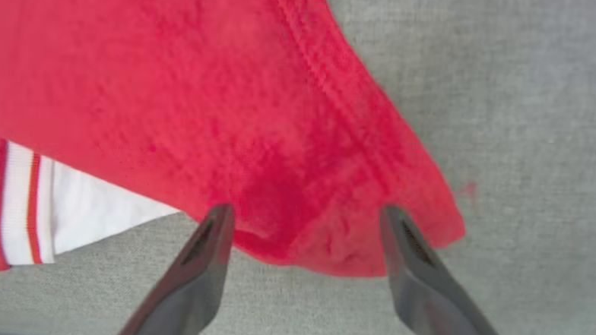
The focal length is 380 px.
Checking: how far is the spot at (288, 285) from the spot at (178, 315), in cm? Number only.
8.5
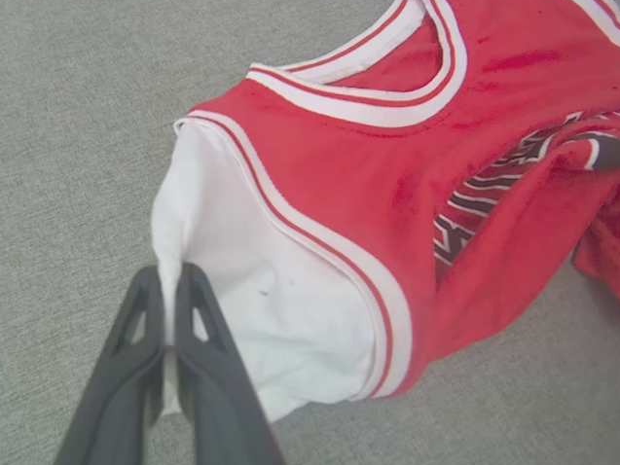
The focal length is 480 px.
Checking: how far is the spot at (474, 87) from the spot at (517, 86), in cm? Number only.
2.3
